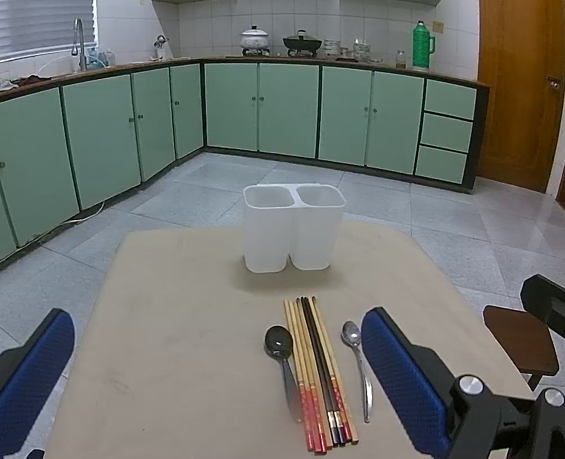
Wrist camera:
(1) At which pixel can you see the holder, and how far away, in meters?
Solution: (293, 235), 0.51 meters
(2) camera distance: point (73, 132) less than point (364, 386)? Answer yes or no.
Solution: No
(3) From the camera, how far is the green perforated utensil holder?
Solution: Not in this picture
